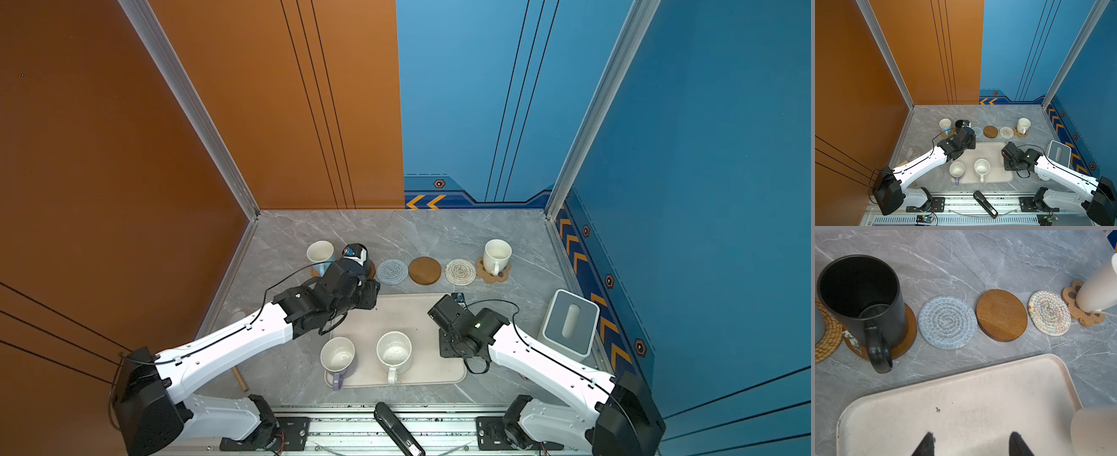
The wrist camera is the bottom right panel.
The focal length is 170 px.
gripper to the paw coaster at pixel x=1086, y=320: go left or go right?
right

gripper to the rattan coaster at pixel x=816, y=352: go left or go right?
left

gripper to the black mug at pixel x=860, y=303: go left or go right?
left

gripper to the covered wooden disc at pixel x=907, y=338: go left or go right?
left

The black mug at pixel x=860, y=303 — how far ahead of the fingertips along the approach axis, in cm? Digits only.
19.5

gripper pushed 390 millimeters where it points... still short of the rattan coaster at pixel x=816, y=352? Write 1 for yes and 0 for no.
0

